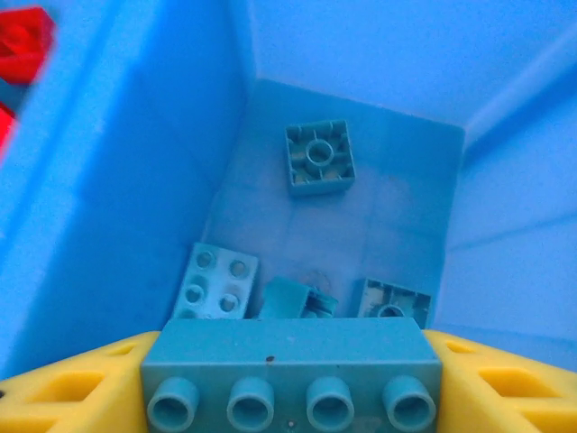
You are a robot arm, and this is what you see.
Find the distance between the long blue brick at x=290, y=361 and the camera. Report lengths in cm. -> 7.0 centimeters.
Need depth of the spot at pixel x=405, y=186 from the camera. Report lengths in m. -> 0.195 meters.
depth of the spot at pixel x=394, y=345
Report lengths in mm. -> 75 millimeters.
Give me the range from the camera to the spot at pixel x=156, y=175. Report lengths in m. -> 0.118 meters.
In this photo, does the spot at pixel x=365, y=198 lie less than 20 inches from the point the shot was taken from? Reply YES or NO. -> YES.
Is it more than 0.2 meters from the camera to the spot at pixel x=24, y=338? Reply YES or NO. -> NO.
